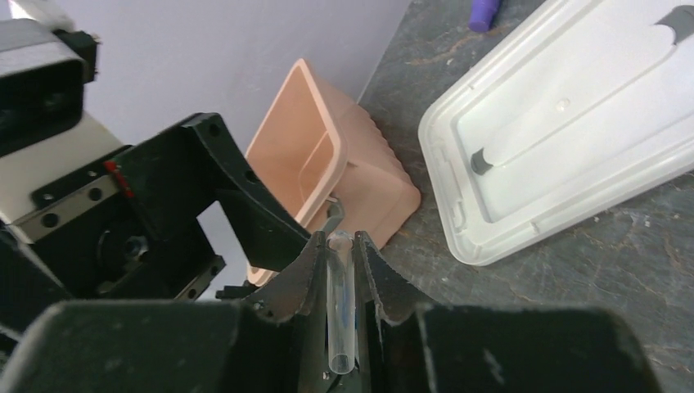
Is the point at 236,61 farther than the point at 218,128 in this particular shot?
Yes

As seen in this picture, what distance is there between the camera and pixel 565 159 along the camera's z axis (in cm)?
30.2

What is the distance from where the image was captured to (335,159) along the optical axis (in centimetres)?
34.0

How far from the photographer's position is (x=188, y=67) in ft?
1.954

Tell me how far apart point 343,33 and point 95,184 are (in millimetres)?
595

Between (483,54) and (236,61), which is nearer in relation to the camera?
(483,54)

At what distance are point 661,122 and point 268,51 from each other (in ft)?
1.850

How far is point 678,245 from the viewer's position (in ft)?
0.750

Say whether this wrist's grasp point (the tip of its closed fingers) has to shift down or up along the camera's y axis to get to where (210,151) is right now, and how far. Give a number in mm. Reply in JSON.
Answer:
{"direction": "up", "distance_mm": 41}

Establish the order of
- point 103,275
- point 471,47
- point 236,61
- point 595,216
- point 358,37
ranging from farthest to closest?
1. point 358,37
2. point 236,61
3. point 471,47
4. point 595,216
5. point 103,275

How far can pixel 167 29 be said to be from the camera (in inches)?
22.05

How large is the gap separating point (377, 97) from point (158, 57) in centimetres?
36.6

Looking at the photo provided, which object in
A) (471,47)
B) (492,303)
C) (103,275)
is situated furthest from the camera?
(471,47)

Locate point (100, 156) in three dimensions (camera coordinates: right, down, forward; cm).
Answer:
(-11.9, -2.0, 17.0)

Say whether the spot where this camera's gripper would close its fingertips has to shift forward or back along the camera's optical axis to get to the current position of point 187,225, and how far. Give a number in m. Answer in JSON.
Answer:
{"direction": "forward", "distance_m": 0.046}

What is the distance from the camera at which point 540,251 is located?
29.9 centimetres

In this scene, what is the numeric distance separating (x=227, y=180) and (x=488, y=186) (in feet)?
0.871

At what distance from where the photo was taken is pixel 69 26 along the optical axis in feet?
0.465

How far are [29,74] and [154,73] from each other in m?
0.524

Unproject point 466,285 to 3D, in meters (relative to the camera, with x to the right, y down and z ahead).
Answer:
(0.119, 0.087, 0.349)

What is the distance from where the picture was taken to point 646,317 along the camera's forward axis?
0.756ft

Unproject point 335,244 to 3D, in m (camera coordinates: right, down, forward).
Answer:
(-0.004, 0.017, 0.132)

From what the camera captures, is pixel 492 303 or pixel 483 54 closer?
pixel 492 303

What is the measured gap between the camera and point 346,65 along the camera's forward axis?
2.273ft

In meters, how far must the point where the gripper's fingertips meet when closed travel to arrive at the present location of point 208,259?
0.114

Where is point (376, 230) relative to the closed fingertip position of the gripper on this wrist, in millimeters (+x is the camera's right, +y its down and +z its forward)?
(39, 23, 278)

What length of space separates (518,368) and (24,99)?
0.178 m
